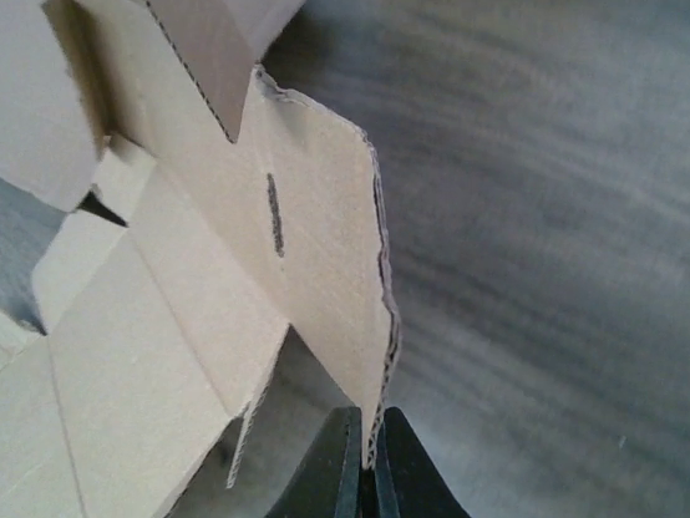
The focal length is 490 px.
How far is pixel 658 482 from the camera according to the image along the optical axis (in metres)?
0.214

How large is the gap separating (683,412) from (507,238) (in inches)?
4.71

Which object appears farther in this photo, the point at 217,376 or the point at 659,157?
the point at 659,157

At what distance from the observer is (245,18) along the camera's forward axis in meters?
0.394

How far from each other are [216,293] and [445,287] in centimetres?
13.5

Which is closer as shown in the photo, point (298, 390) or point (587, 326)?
point (587, 326)

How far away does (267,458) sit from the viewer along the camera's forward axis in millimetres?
258

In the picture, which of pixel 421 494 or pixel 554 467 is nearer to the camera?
pixel 421 494

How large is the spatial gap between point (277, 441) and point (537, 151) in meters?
0.226

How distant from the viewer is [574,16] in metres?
0.323

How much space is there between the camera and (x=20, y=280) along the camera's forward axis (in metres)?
0.346

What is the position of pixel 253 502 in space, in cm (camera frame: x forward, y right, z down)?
(25.2, -4.8, 12.7)

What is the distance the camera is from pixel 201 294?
0.642 ft

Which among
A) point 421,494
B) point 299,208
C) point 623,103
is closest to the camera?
point 421,494

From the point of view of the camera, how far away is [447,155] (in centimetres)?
30.5

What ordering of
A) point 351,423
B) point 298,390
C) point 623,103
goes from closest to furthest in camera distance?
point 351,423 → point 298,390 → point 623,103

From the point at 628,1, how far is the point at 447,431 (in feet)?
0.993

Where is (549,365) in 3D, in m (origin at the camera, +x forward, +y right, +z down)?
(0.244, 0.105, 0.054)

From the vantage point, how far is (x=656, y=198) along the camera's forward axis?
26.4 cm

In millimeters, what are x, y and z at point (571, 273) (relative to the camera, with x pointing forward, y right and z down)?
(259, 122, 8)

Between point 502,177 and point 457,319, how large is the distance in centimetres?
9.3

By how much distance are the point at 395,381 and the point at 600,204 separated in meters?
0.152

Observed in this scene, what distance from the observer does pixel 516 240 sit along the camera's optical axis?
274 millimetres
